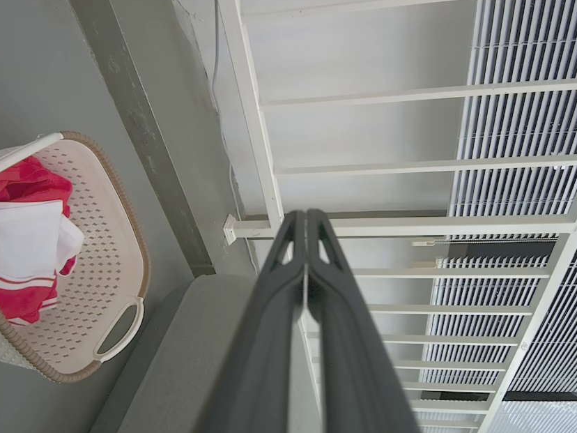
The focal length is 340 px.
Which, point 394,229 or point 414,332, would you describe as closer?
point 394,229

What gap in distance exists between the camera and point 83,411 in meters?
0.562

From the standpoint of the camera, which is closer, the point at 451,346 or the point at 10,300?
the point at 10,300

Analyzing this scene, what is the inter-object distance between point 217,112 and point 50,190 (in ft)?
2.041

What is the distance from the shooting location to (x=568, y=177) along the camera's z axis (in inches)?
31.93

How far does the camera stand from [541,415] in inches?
56.39

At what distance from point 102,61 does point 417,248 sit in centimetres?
94.4

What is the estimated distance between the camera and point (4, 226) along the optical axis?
1.246 feet

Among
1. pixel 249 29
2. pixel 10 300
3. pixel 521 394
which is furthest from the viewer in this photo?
pixel 521 394

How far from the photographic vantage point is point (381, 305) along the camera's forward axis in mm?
1169

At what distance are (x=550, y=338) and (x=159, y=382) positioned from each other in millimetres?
1309

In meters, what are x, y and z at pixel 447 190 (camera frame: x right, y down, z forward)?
(0.508, -0.086, 1.064)

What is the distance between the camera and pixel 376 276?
3.498 ft

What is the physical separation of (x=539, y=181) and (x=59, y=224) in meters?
1.025

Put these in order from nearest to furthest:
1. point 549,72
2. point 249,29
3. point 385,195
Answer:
point 549,72 < point 249,29 < point 385,195

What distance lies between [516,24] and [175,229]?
0.883 m

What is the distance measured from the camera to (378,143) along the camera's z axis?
1.043 meters

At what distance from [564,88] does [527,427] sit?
1.577 m

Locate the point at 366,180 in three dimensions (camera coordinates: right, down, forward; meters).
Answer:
(0.253, -0.121, 1.095)

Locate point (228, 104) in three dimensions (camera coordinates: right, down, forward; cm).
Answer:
(-17.9, -33.6, 98.7)

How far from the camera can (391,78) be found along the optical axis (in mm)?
915

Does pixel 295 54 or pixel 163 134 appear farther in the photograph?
pixel 295 54

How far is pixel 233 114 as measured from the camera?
1.003m
